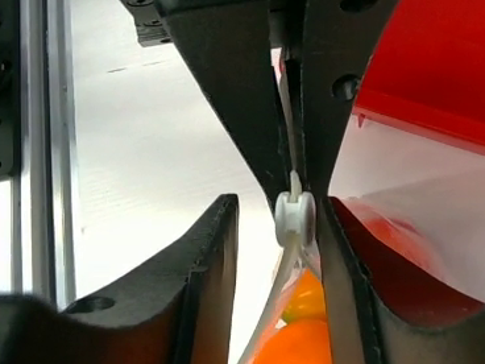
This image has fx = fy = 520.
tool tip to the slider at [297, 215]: 11 mm
